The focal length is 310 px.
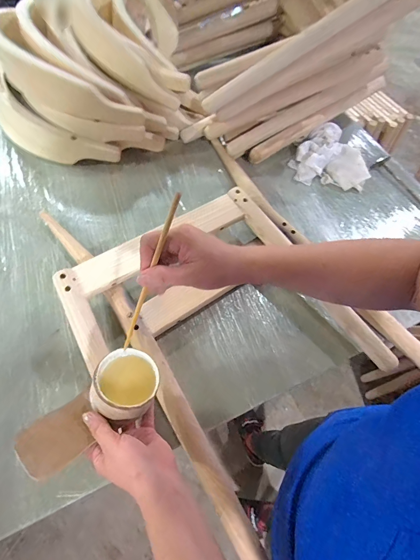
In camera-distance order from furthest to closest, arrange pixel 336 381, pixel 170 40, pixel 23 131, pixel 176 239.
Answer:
pixel 336 381 > pixel 170 40 > pixel 23 131 > pixel 176 239

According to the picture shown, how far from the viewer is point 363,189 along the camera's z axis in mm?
718

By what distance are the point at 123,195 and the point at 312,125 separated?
18.79 inches

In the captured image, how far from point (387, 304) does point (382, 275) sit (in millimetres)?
37

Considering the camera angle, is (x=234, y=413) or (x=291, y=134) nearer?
(x=234, y=413)

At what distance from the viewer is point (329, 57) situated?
26.45 inches

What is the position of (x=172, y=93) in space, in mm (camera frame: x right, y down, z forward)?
(-84, -423, 695)

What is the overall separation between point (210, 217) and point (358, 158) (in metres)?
0.412

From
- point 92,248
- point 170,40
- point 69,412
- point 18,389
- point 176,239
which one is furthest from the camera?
point 170,40

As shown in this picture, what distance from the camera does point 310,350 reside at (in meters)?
0.541

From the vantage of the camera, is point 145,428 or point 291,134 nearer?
point 145,428

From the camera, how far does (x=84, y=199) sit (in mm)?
672

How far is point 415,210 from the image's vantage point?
697mm

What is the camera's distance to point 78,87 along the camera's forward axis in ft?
1.980

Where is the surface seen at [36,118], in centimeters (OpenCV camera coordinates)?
(-37.5, -34.8, 66.1)

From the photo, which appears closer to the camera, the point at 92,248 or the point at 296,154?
the point at 92,248

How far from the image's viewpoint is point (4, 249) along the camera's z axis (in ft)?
1.953

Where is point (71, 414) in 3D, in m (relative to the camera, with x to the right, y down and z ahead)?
(-0.169, 0.164, 0.372)

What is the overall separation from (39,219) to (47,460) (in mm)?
472

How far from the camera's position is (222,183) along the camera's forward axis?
71.5cm

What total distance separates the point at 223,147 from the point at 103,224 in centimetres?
33.2

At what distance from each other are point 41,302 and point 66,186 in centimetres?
28.3

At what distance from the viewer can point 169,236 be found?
305 millimetres
